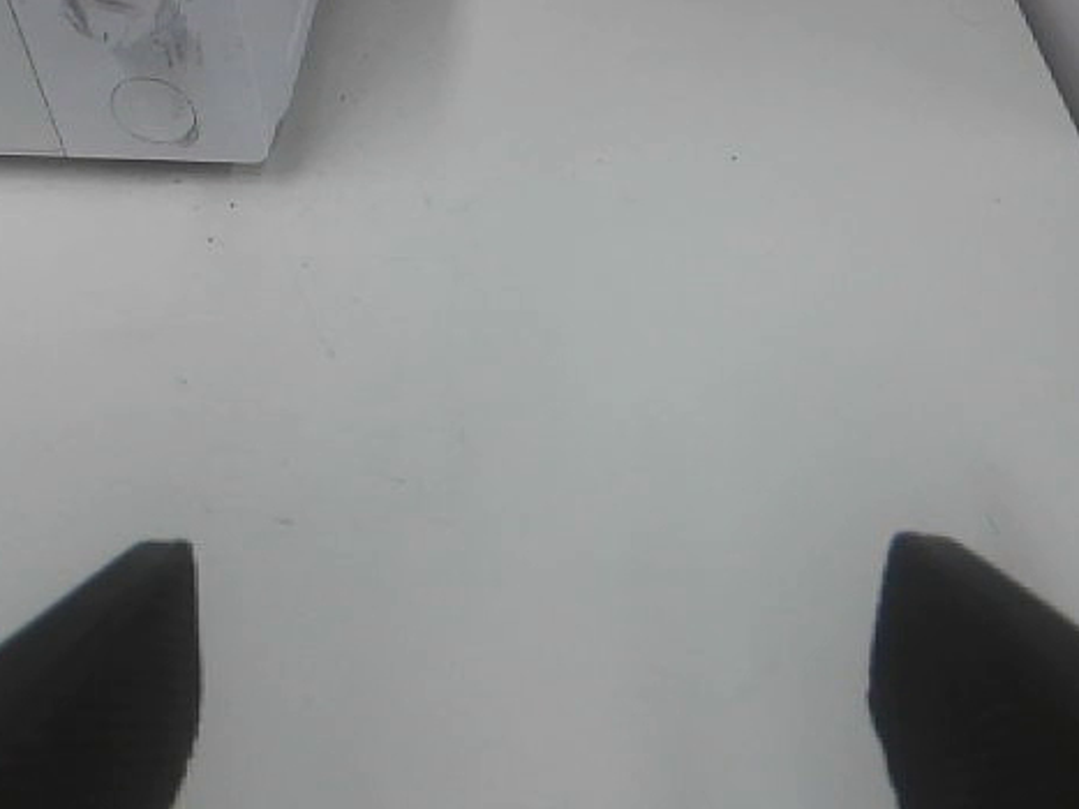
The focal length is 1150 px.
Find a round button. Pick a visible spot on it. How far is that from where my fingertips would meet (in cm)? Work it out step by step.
Where the fingertips would meet: at (539, 620), depth: about 12.0 cm
Round button: at (151, 109), depth: about 51.0 cm
Ahead = object depth - fingertip depth = 51.0 - 12.0 = 39.0 cm
Right of the fingertips: about -17.0 cm
Down from the fingertips: about -12.4 cm
Straight-line distance = sqrt(ahead^2 + right^2 + down^2) = sqrt(39.0^2 + (-17.0)^2 + (-12.4)^2) = 44.3 cm
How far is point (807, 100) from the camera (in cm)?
60.2
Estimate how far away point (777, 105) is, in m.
0.599
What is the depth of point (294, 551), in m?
0.414
